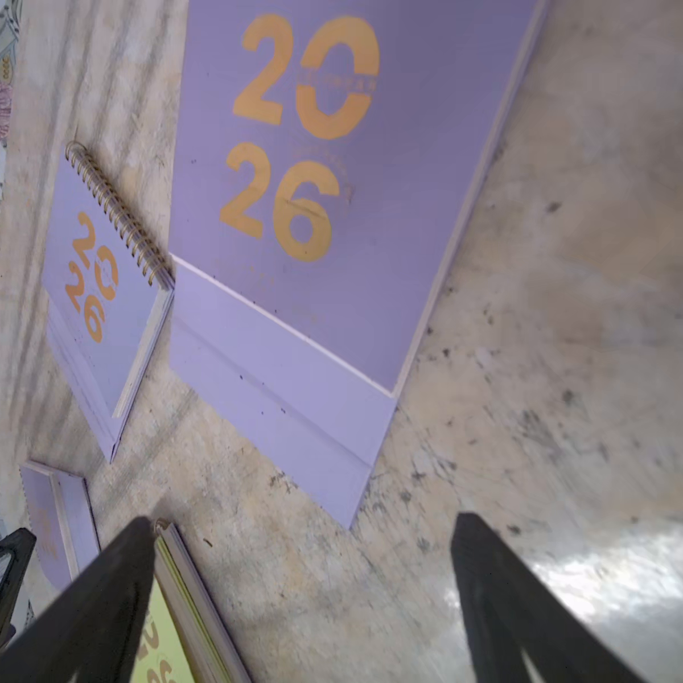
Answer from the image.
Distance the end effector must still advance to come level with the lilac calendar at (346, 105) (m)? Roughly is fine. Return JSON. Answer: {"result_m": 0.09}
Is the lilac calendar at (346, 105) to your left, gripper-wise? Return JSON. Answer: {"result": false}
